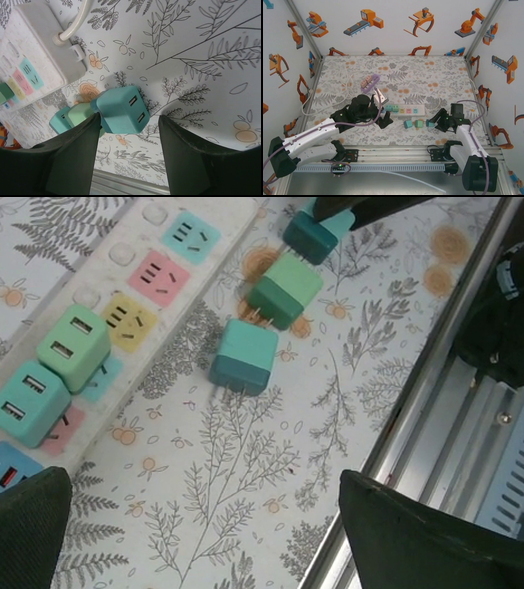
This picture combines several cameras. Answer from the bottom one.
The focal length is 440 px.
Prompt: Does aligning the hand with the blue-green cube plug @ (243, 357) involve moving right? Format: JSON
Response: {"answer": true}

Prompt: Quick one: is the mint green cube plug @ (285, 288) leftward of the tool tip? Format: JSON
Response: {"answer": false}

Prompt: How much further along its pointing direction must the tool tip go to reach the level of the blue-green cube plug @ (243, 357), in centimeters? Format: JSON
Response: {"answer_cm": 15.5}

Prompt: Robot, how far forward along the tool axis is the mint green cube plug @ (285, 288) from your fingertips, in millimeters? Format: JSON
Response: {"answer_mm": 208}

